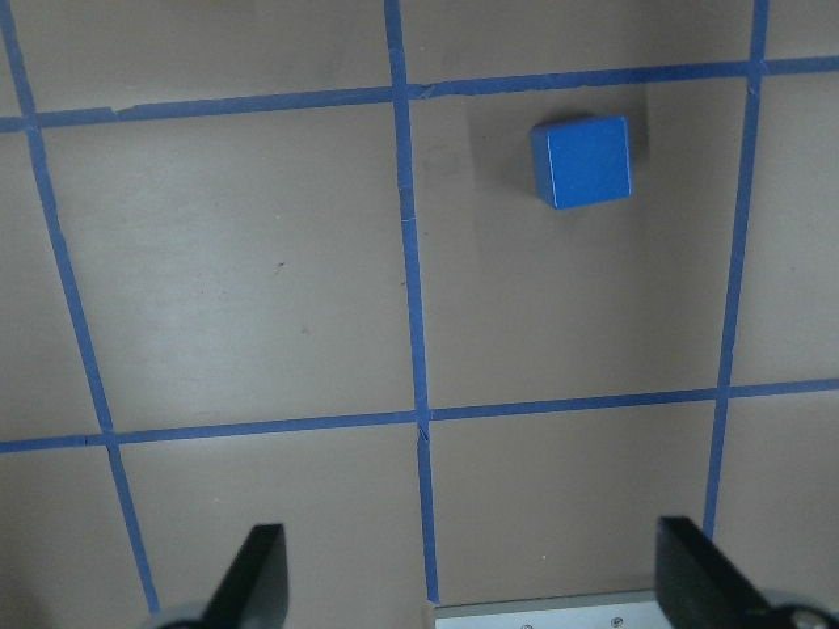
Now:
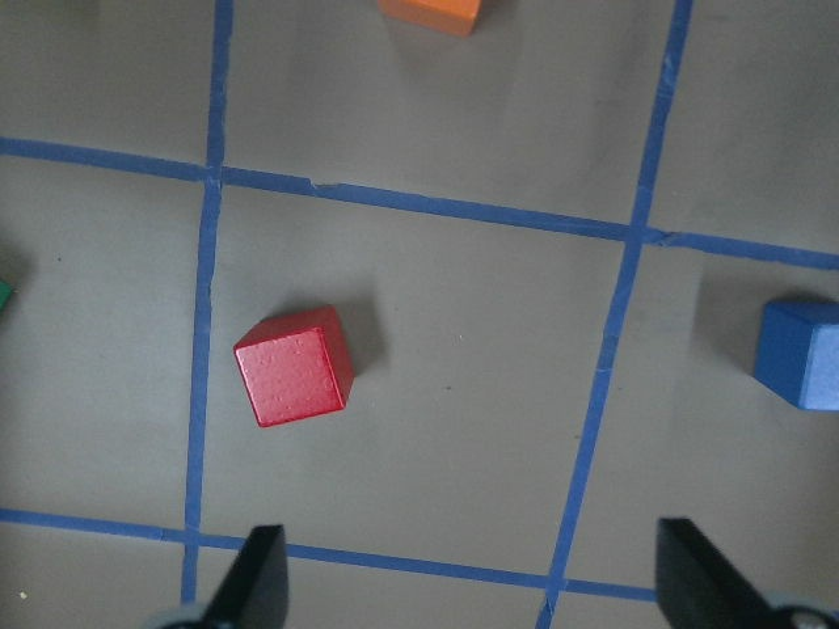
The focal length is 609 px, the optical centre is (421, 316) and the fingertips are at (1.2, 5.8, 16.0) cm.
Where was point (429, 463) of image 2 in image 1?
[285, 334]
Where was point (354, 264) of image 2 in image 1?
[171, 173]
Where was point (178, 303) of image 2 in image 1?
[36, 240]
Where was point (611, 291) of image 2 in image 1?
[393, 148]
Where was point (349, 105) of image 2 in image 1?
[122, 34]
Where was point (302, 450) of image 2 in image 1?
[178, 344]
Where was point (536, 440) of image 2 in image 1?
[369, 295]
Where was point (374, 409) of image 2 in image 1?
[226, 297]
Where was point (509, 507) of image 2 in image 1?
[364, 358]
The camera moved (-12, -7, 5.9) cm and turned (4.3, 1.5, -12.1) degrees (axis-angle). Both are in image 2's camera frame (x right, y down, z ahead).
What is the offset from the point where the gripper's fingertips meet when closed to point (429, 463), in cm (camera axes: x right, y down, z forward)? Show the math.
In image 1: (285, 334)
Lens distortion: small
Without the rotation = (285, 334) rotated by (-4.3, -1.5, 12.1) degrees = (262, 349)
Shift in x = 262 - 429 = -167 px
Pixels from centre = 262 - 421 = -159 px
Depth = (focal length * move right - pixels from centre * move ahead) / shift = (609 * (-12) - (-159) * 5.9) / (-167) = (-7308 - (-938.1)) / (-167) = -6369.9 / (-167) = 38.1 cm
Right of the camera = (x - centre x) * depth / focal length = (429 - 421) * 38.1 / 609 = 0.5 cm
Down from the camera = (y - centre y) * depth / focal length = (463 - 316) * 38.1 / 609 = 9.2 cm
From the fingertips = (right, down, depth) - fingertips = (0.5, 9.2, 38.1) - (1.2, 5.8, 16.0) = (-0.7, 3.4, 22.1) cm
Between the fingers? no
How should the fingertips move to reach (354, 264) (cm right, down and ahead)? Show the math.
In image 1: (171, 173)
Lens distortion: small
Without the rotation = (171, 173) rotated by (-4.3, -1.5, 12.1) degrees = (188, 169)
Shift in x = 188 - 354 = -166 px
Pixels from centre = 188 - 421 = -233 px
Depth = (focal length * move right - pixels from centre * move ahead) / shift = (609 * (-12) - (-233) * 5.9) / (-166) = (-7308 - (-1374.7)) / (-166) = -5933.3 / (-166) = 35.7 cm
Right of the camera = (x - centre x) * depth / focal length = (354 - 421) * 35.7 / 609 = -3.9 cm
Down from the camera = (y - centre y) * depth / focal length = (264 - 316) * 35.7 / 609 = -3.0 cm
From the fingertips = (right, down, depth) - fingertips = (-3.9, -3.0, 35.7) - (1.2, 5.8, 16.0) = (-5.1, -8.8, 19.7) cm
Between the fingers? no
